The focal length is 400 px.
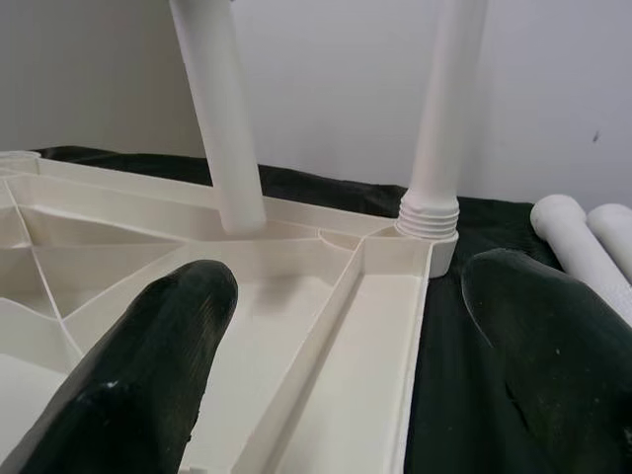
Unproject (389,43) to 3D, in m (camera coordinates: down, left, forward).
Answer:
(-0.231, -0.090, 0.495)

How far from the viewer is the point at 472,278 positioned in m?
0.10

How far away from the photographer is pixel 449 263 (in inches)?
12.11

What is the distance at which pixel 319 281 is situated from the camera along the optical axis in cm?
29.5

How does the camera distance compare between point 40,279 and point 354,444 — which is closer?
point 354,444

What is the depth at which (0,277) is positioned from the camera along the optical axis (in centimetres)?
23.9

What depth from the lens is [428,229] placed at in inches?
11.38

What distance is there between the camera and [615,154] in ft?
1.48

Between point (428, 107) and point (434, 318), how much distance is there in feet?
0.49

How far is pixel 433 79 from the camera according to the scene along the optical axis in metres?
0.29

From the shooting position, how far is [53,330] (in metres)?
0.19

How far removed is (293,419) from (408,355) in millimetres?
72

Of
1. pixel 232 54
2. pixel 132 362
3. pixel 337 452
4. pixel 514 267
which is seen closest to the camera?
pixel 132 362

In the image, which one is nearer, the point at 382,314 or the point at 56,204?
the point at 382,314

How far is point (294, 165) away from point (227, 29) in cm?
37.8

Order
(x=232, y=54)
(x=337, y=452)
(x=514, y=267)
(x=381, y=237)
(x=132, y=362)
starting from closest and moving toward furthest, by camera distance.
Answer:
(x=132, y=362) → (x=514, y=267) → (x=337, y=452) → (x=232, y=54) → (x=381, y=237)

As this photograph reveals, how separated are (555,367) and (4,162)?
1.682 ft

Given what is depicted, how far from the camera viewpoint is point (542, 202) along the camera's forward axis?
39.2cm

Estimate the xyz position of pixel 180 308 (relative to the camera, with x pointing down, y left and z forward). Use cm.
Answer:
(1.4, 2.5, 7.2)

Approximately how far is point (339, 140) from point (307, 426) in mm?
438

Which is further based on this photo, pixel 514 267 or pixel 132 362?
pixel 514 267

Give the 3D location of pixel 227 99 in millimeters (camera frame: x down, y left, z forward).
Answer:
(-72, 48, 218)
